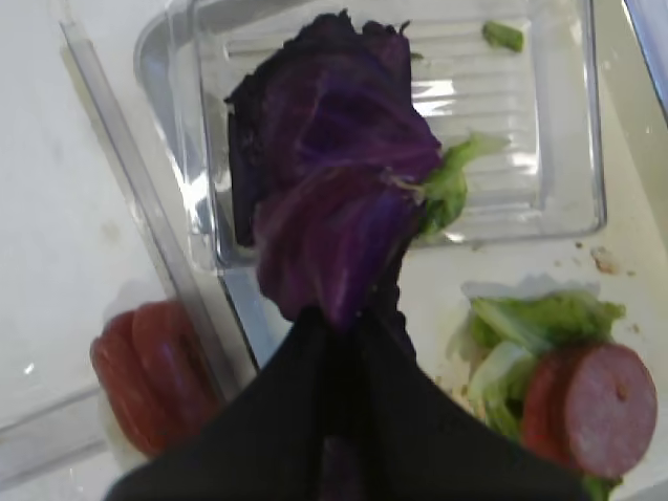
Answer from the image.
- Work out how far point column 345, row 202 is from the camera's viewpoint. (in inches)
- 4.5 in from the camera.
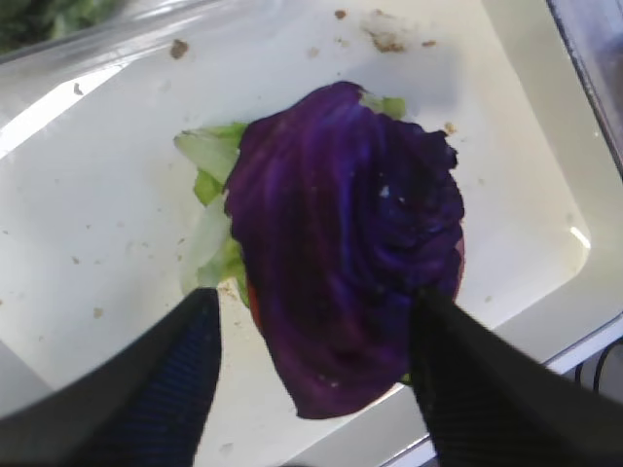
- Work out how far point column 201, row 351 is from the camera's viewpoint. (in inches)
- 4.0 in from the camera.
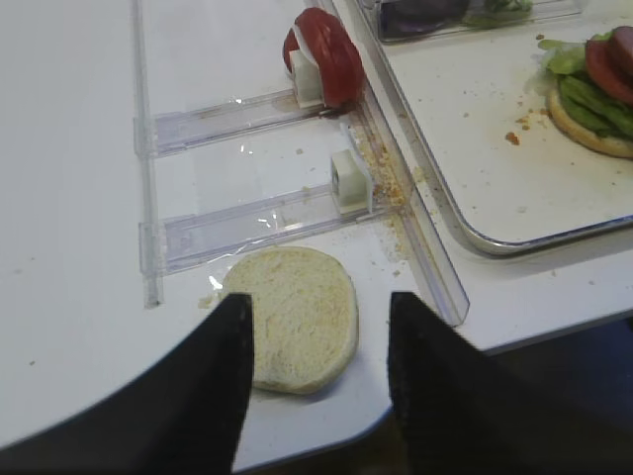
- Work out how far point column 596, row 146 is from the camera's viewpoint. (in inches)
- 13.1 in from the camera.
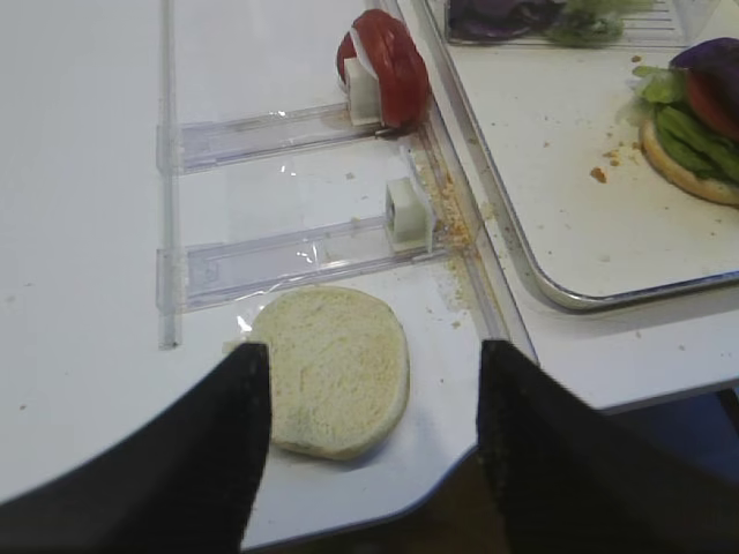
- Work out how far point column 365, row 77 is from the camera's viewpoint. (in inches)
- 13.5 in from the camera.
